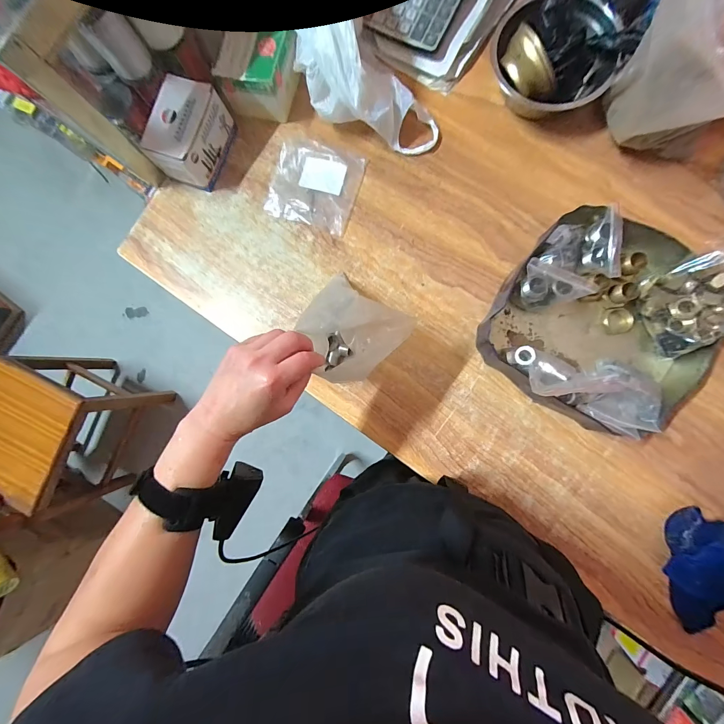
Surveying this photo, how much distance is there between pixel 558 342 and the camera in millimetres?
472

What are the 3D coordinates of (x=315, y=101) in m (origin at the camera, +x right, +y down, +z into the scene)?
(-0.069, -0.384, 0.481)

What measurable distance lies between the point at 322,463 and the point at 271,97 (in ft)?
3.661

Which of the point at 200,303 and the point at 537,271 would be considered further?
the point at 200,303

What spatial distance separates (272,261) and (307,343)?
0.920 feet

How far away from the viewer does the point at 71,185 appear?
1.448 m

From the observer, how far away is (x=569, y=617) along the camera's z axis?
0.870 ft

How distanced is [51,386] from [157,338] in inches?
18.75

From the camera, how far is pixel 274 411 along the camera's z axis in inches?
11.77

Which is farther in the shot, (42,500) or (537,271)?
(42,500)

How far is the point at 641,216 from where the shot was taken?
1.572ft

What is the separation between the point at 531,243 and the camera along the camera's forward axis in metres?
0.487

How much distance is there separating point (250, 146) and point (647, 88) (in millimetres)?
554

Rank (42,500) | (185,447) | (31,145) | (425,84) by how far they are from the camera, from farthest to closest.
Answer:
(31,145)
(42,500)
(425,84)
(185,447)

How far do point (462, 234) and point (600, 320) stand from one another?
0.774 ft

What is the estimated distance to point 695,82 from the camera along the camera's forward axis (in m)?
0.352

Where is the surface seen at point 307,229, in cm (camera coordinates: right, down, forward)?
(-8.7, -21.2, 52.4)

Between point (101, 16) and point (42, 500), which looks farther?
point (42, 500)

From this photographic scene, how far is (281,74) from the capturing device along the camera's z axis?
19.30 inches

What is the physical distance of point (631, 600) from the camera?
1.477 ft

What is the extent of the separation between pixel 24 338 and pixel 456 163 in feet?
5.605

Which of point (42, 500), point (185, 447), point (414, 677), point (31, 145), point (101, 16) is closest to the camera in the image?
point (414, 677)

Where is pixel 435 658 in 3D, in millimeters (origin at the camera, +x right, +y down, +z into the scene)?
(37, 150, 165)
